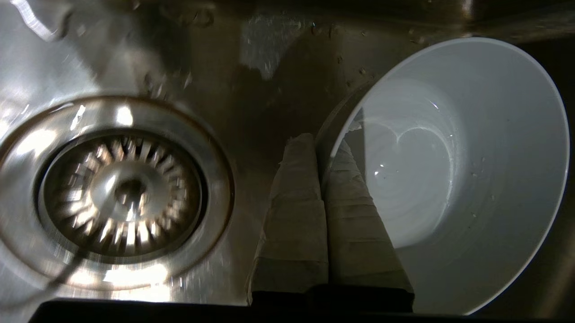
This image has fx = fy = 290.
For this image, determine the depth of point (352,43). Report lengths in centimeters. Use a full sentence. Point (352,43) has a depth from the camera of 24.7 cm.
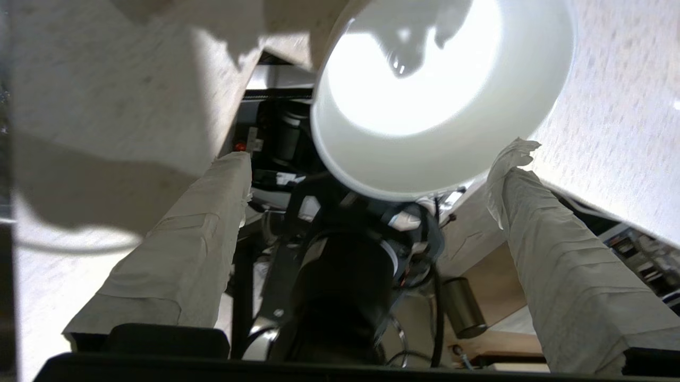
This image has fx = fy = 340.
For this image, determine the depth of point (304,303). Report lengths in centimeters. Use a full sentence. Point (304,303) has a depth from the camera of 27.2 cm.
